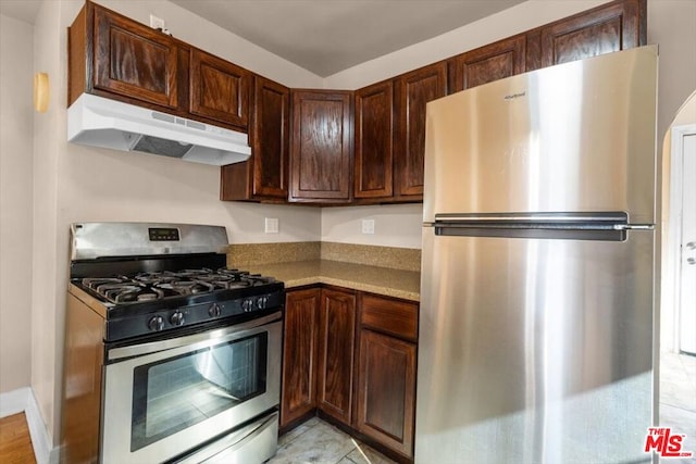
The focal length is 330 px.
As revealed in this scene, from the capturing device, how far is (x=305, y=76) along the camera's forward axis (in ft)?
9.59

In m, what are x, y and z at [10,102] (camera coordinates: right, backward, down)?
(-2.10, -2.09, -0.81)

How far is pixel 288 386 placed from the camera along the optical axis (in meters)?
1.96

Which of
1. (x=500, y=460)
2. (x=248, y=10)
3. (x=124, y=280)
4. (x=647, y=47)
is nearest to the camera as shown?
(x=647, y=47)

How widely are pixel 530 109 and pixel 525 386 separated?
1041 mm

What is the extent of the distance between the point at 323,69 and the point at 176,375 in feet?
8.39

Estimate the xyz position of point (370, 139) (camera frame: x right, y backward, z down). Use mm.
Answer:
(150, -2248, -621)

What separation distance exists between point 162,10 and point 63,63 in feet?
2.26

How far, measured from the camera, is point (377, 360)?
182cm

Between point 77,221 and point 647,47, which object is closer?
point 647,47

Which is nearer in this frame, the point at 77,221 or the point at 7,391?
the point at 77,221

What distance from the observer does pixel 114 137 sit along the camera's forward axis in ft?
5.41

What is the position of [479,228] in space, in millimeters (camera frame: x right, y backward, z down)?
(546, -1394, -14)

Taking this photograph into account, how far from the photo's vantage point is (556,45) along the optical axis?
1.53m

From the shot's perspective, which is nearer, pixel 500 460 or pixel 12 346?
pixel 500 460

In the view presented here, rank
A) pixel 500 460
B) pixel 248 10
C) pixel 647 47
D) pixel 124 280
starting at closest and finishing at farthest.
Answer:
pixel 647 47, pixel 500 460, pixel 124 280, pixel 248 10

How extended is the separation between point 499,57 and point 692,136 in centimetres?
306

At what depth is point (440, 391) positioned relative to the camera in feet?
4.89

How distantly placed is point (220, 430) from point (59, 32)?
2083mm

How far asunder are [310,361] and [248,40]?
90.2 inches

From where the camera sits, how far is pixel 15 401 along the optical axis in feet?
7.03

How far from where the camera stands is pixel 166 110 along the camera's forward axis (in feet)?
5.67

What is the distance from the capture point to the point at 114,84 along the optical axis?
1544 mm
